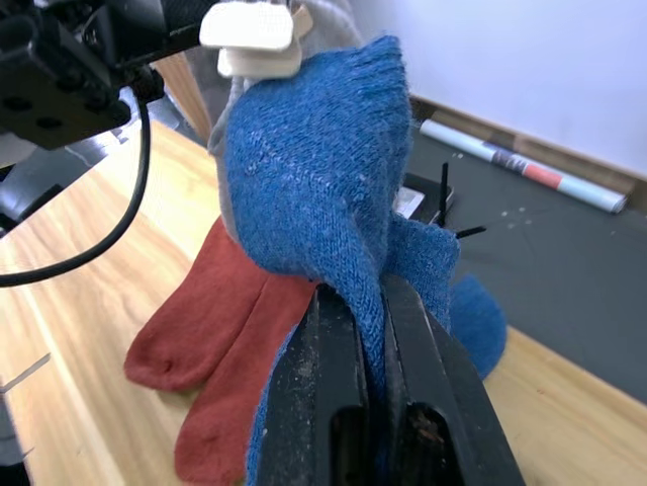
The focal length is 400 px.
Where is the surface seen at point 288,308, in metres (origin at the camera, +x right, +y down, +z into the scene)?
(-0.025, 0.048, 0.285)

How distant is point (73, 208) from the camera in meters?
0.452

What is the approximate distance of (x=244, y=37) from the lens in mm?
95

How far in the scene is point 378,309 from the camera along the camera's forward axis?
7.4 cm

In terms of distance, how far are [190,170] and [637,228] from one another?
0.989 m

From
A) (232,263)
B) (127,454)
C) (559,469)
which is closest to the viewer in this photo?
(559,469)

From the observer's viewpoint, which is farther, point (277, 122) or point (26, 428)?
point (26, 428)

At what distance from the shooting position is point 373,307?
0.074 metres

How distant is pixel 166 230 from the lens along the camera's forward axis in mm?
380

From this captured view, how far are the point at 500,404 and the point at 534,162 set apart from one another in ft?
3.232

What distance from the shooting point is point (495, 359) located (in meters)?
0.228

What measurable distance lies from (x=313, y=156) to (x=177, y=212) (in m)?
0.331

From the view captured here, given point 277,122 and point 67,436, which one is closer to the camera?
point 277,122

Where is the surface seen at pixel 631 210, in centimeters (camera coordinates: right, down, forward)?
(73.1, -7.4, 92.7)

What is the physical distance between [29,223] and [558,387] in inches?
21.36

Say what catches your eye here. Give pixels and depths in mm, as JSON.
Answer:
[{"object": "blue sock", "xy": [314, 183], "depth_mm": 89}]

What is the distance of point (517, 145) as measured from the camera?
1.064 m

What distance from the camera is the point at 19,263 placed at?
41.6 cm
